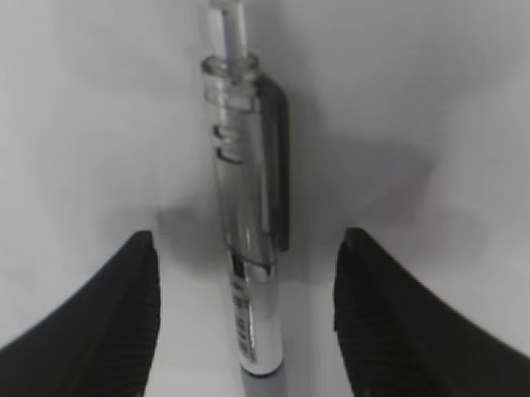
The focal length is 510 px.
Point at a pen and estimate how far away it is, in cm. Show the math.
Location: (250, 251)
Endpoints: (215, 187), (288, 179)
Size in the image = √((288 - 215)² + (187 - 179)²) = 73 px
True size ≈ 1.6 cm
Distance from the camera = focal length × true size / size in the image = 510 × 1.6 / 73 = 11.2 cm
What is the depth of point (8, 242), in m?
0.127
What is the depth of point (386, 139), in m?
0.106
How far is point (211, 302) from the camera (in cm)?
13.3
